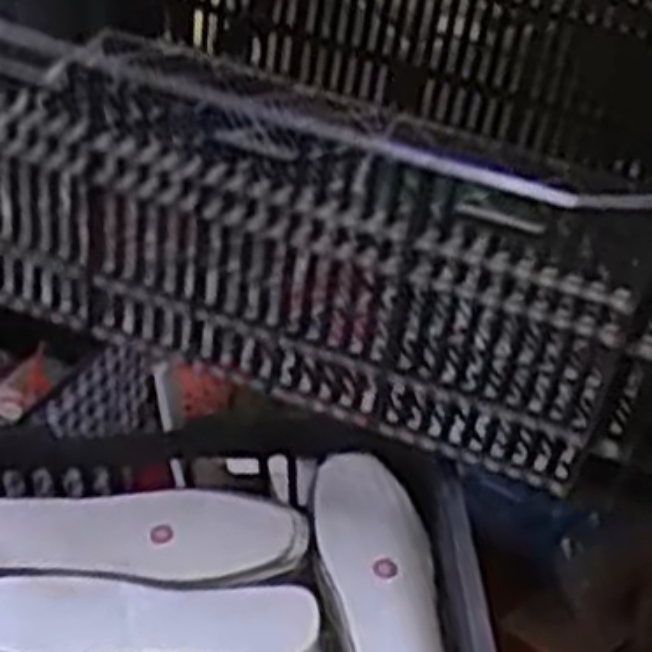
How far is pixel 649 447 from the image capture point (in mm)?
768

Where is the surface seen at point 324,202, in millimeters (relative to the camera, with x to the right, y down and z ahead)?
(-1, -69, 742)

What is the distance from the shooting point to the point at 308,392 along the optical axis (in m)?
0.857

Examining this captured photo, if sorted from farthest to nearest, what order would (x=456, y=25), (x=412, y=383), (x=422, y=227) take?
(x=456, y=25) > (x=412, y=383) > (x=422, y=227)

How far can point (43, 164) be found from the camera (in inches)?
31.92

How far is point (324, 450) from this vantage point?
0.890 m

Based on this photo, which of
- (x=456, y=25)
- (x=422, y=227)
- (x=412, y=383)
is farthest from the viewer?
(x=456, y=25)

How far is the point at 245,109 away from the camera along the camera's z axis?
2.453ft

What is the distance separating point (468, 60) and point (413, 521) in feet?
1.398

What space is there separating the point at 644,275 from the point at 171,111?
27.8cm

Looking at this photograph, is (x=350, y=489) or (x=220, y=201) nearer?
(x=220, y=201)

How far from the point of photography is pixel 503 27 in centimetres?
106.0

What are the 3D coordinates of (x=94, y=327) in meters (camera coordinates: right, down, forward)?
(-0.157, 0.001, 0.898)

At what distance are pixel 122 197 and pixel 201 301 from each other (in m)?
0.086

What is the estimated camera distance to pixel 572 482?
819mm

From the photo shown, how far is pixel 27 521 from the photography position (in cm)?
88.1

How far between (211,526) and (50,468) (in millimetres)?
127

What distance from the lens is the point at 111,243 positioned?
2.848 feet

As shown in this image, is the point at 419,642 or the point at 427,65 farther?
the point at 427,65

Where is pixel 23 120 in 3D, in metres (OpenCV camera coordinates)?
(-0.181, -0.123, 0.790)

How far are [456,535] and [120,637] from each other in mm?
215

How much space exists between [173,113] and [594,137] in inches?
17.57

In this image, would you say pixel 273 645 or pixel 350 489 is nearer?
pixel 273 645
